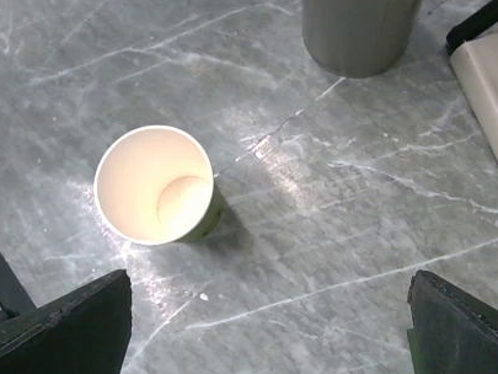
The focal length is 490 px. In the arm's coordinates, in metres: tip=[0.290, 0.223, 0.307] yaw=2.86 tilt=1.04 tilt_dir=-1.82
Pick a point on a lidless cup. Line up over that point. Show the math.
Lidless cup: pixel (154, 186)
Spot straight below the gripper: (308, 295)
Offset right in the picture ≈ -0.137 m
Offset up in the picture ≈ 0.097 m
Picture right, in the arm's axes = (cos(yaw), sin(yaw)) = (cos(2.86), sin(2.86)) = (-0.961, 0.278)
Picture up, in the arm's axes = (-sin(yaw), cos(yaw)) = (-0.278, -0.961)
Move = offset right × picture right + offset up × picture up = -0.137 × (-0.961, 0.278) + 0.097 × (-0.278, -0.961) = (0.105, -0.131) m
Target = tip + move = (0.290, 0.223) + (0.105, -0.131) = (0.395, 0.092) m
Length of the move = √(0.105² + (-0.131)²) = 0.168 m
Lined up to begin with (within 0.02 m)? 0.168 ≥ 0.02, so no
